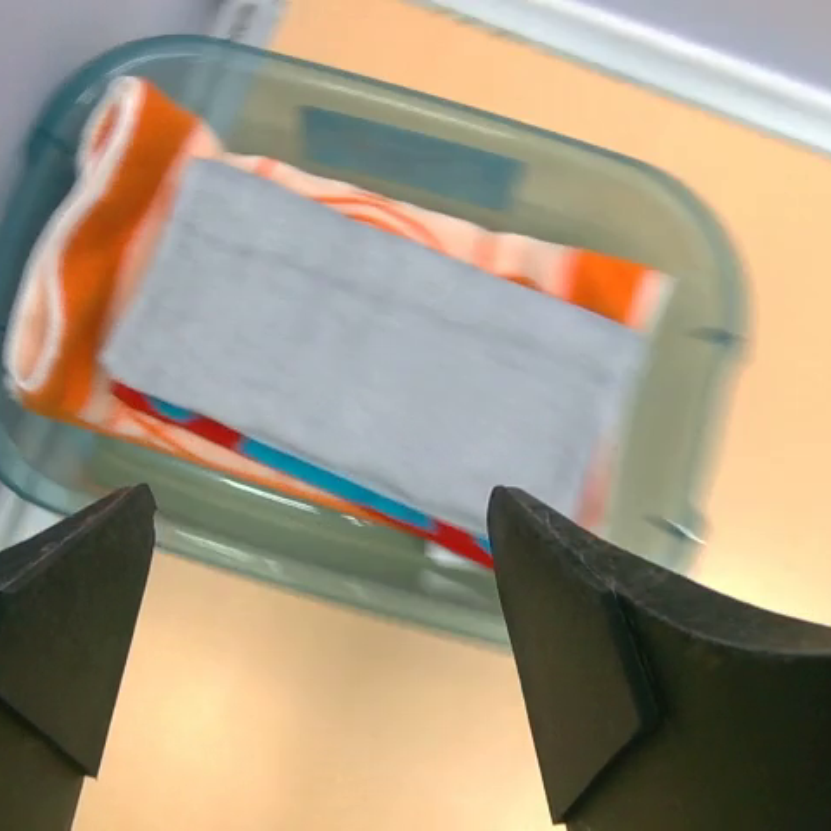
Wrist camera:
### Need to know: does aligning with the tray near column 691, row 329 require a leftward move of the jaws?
Nope

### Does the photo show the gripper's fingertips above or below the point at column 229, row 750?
Above

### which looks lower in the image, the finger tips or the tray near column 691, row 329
The finger tips

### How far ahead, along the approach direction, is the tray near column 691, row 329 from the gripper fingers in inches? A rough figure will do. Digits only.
7

